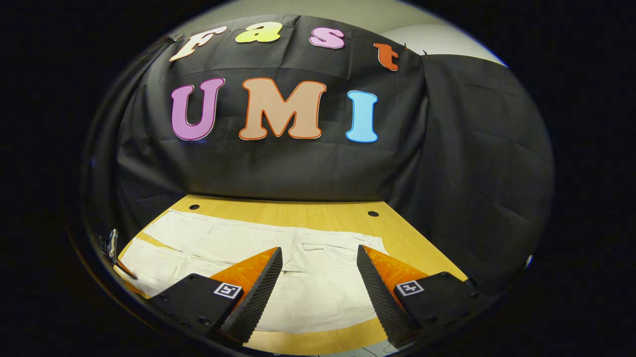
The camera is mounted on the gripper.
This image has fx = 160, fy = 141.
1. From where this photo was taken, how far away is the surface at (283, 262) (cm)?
About 36.2 cm
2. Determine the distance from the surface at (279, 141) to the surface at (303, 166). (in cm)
About 15.4 cm
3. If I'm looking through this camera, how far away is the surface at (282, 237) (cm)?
About 47.0 cm
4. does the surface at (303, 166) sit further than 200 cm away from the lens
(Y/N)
N
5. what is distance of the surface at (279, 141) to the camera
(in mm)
About 595 mm
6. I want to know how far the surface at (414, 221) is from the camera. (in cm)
About 87.3 cm
